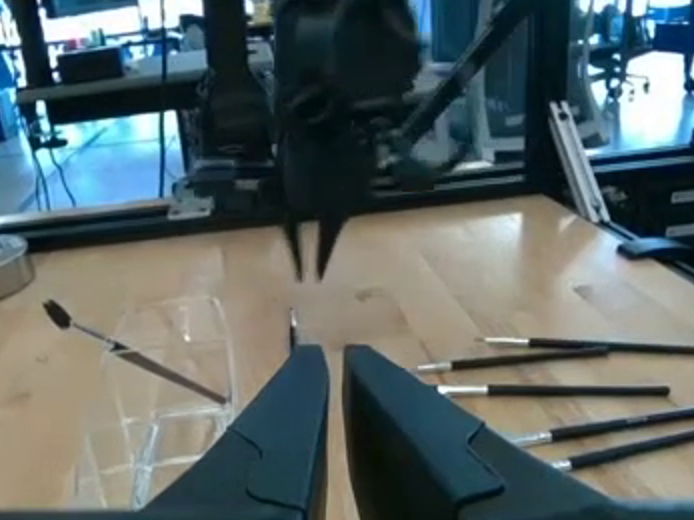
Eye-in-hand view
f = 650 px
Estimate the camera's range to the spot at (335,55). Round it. Approx. 38 cm
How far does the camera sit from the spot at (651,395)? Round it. Approx. 42 cm
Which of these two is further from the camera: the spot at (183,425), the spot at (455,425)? The spot at (183,425)
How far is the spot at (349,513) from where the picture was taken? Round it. Approx. 33 cm
